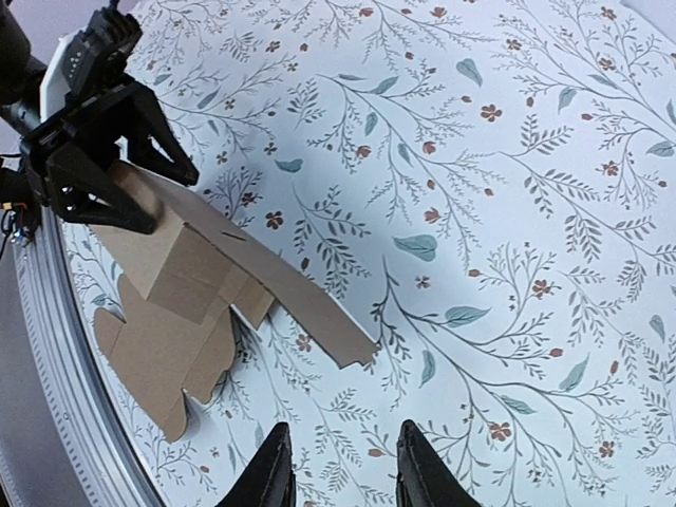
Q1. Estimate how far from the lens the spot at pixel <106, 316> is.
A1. 348 millimeters

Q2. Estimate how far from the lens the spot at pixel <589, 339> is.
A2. 209 millimeters

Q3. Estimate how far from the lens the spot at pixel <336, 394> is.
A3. 260 millimeters

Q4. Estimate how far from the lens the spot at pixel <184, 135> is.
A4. 356 millimeters

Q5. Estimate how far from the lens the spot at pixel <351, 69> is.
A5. 304 millimeters

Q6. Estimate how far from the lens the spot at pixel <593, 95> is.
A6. 232 millimeters

